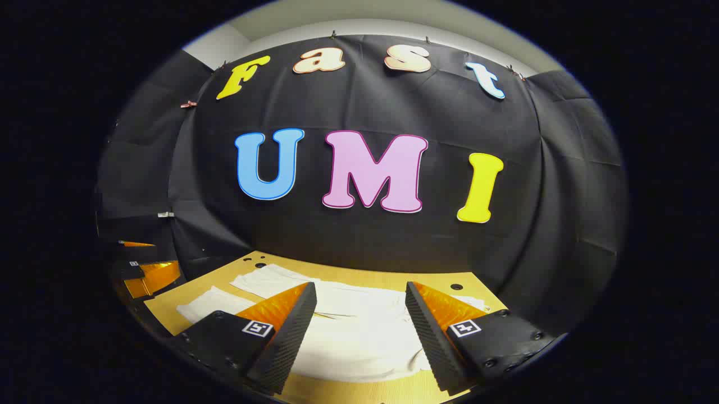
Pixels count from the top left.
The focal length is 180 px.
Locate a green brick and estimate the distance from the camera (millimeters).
The camera can't see the green brick from here.
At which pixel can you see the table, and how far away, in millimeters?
(393, 278), 667 millimeters
